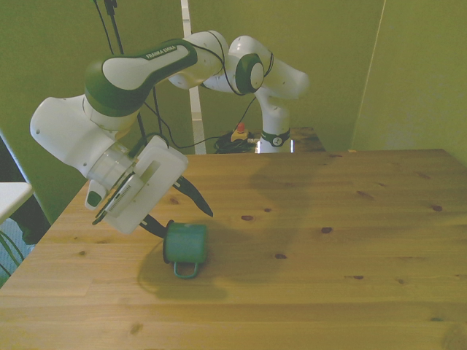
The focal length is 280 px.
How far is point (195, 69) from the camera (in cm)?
63.8
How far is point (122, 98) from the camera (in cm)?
45.2
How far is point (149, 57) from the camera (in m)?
0.509
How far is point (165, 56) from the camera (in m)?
0.537
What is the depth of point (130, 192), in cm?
52.6
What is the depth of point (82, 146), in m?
0.472
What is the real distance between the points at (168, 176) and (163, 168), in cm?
1.7
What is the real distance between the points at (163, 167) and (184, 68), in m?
0.227
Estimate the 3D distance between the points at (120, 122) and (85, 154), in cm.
8.3
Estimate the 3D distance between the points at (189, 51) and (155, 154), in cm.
24.5
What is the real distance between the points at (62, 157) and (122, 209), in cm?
13.6
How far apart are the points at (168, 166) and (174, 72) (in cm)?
19.8
